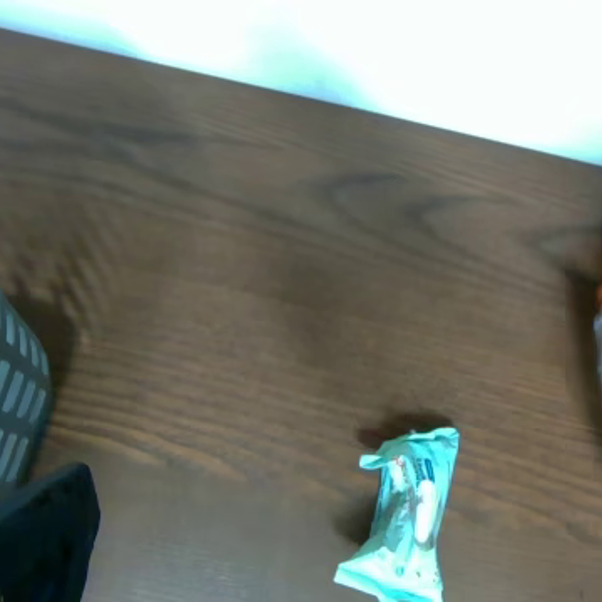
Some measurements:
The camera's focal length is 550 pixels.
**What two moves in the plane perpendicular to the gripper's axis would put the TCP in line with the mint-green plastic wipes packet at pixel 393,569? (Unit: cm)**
Right: 2.5 cm, down: 23.5 cm

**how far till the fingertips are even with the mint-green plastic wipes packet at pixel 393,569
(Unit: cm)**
16.5 cm

